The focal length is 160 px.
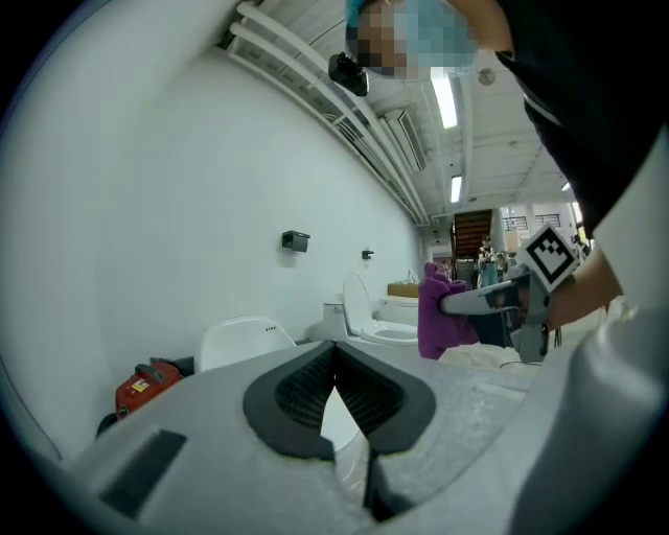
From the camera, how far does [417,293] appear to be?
2264 mm

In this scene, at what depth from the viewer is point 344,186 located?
173.0 cm

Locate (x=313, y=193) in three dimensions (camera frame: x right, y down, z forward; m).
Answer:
(-0.191, -0.642, 1.334)

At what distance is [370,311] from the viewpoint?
127.1cm

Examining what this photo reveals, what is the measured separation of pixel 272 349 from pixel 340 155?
206.8 cm

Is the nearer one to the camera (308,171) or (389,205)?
(308,171)

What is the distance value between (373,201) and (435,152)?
1.517 metres

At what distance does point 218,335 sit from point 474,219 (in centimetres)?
646.4

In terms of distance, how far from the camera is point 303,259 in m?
1.231

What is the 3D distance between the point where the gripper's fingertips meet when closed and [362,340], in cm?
97.0

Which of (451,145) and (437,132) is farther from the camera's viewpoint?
(451,145)

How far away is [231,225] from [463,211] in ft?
18.787

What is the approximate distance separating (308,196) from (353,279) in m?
0.800

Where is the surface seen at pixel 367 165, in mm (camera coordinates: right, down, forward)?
(503, -1526, 2150)

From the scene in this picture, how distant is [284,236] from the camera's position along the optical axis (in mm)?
1072

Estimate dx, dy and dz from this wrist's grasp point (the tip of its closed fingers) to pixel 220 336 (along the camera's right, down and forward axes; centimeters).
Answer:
(-42.9, 21.2, 36.7)

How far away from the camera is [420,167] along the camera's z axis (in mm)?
2276

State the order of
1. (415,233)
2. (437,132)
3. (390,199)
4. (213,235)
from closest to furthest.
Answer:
(213,235)
(437,132)
(390,199)
(415,233)

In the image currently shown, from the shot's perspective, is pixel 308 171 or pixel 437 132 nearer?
pixel 308 171

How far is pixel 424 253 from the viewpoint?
523.6 cm

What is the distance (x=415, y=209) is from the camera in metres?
3.787

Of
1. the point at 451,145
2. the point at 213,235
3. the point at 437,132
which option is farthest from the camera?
the point at 451,145

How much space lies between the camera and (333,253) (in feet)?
5.022

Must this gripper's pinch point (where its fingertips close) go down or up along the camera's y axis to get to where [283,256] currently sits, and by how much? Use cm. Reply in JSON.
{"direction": "up", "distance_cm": 11.6}

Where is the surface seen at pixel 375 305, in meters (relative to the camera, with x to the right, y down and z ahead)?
(0.591, 0.579, 2.176)

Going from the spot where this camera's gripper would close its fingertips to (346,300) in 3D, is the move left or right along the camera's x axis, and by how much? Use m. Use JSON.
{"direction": "right", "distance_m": 0.076}

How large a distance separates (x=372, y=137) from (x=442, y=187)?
2.564m
